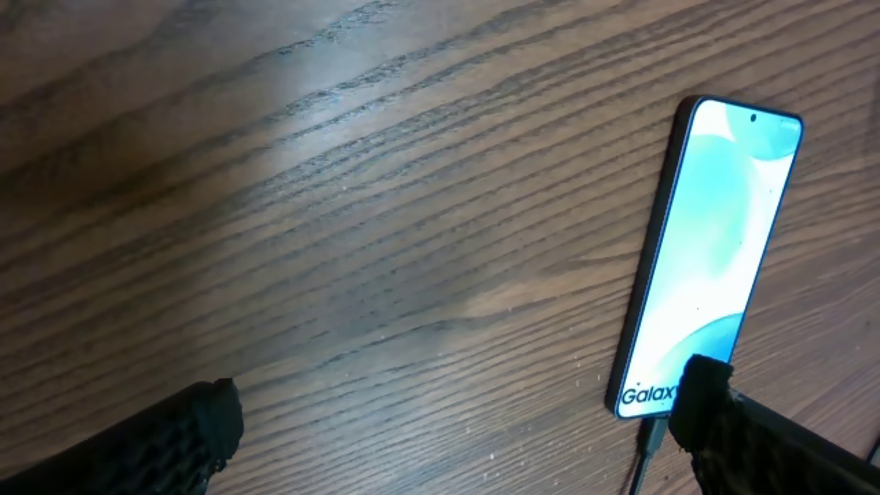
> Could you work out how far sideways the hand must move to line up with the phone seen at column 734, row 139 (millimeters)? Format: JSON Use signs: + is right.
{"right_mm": 132}
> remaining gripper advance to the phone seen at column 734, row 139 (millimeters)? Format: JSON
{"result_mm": 128}
